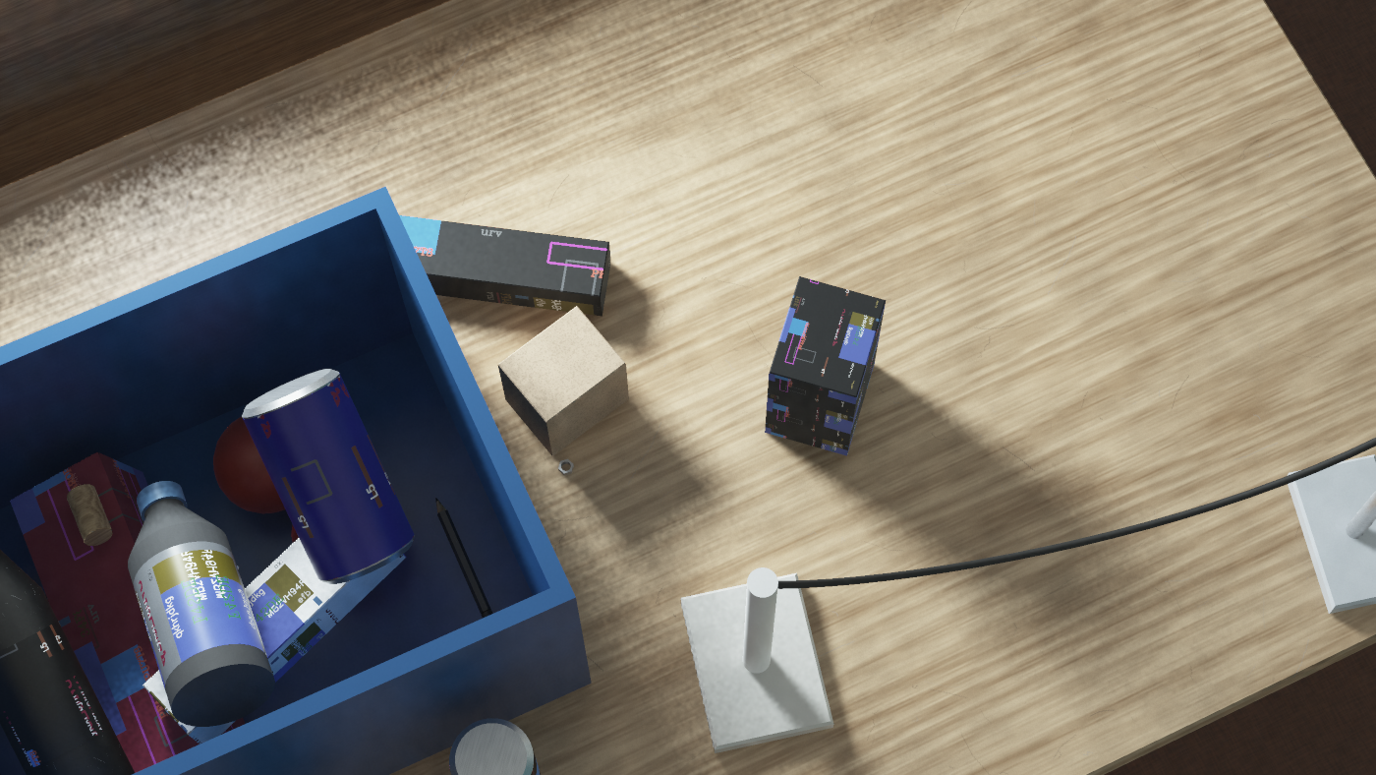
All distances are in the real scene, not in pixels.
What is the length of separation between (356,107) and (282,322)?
245mm

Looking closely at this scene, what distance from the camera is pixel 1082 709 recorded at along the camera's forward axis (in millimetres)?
1699

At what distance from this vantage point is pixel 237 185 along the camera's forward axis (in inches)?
72.41

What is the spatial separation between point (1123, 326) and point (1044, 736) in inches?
12.12

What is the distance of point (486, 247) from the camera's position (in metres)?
1.779

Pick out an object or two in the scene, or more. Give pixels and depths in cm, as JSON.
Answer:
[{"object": "pencil", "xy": [463, 561], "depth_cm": 172.8}, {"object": "cylinder", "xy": [89, 514], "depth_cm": 164.2}]

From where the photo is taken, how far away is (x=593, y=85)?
6.122ft

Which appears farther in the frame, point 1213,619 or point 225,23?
point 225,23

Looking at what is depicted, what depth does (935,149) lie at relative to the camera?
1846 mm

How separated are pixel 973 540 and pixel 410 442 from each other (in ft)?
1.321

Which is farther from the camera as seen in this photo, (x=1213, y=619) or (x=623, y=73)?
(x=623, y=73)

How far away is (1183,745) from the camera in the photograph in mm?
2312

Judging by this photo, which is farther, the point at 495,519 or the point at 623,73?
the point at 623,73

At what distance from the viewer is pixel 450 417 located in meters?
1.772

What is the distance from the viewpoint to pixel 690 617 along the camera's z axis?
170.8 cm

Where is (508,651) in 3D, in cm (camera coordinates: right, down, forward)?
(-11.1, 16.3, 154.3)

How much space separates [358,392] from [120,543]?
212 mm

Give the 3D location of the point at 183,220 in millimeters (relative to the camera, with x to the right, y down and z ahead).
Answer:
(-371, -122, 1830)
